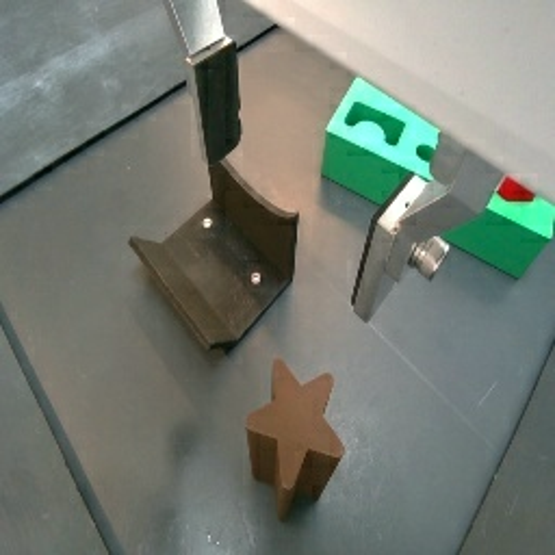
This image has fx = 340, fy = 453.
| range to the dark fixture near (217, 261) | 34.7 centimetres. |
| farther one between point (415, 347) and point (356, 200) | Point (356, 200). |
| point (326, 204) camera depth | 39.2 centimetres. |
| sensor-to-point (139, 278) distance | 34.6 centimetres. |
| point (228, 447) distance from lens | 27.5 centimetres. |
